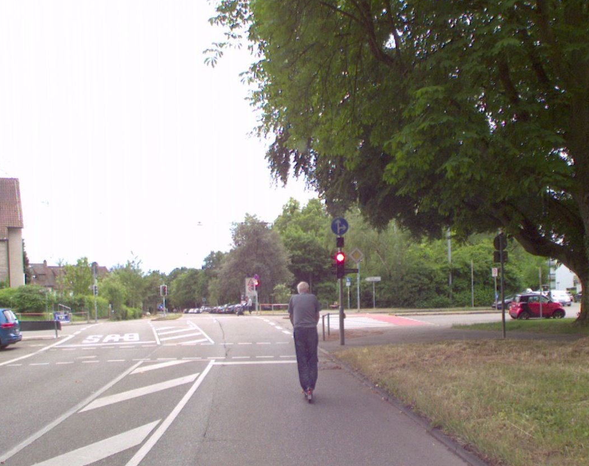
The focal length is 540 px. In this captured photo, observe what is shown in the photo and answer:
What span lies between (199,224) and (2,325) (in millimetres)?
16084

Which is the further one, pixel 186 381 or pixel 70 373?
pixel 70 373

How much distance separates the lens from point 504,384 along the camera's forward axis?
7.26m

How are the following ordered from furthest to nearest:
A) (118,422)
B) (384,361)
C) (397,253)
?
(397,253) > (384,361) > (118,422)

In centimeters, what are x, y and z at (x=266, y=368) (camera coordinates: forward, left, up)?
(1256, 68, -319)

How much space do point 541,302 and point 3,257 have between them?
43487mm

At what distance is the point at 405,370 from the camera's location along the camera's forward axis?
30.9 ft

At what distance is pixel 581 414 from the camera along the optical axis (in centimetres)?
542

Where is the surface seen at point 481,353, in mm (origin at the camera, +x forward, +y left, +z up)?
(11203, -3852, -2493)

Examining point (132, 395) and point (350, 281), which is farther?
point (350, 281)

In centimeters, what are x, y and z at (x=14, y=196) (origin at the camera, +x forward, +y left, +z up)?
(5364, 2795, 346)

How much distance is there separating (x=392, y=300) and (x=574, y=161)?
129 ft

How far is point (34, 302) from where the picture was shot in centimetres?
4013

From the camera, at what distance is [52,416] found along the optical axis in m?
7.34

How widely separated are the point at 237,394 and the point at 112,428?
2.81m

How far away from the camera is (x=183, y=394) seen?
29.3 feet

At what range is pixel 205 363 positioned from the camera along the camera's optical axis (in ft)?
45.4

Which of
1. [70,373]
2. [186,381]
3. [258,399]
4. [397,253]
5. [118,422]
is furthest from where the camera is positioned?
[397,253]

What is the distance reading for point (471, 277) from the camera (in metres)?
50.4

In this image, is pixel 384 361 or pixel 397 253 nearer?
pixel 384 361

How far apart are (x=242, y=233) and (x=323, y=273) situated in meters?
15.4

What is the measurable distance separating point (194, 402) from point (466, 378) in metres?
4.16

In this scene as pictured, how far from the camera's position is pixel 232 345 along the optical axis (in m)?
19.0
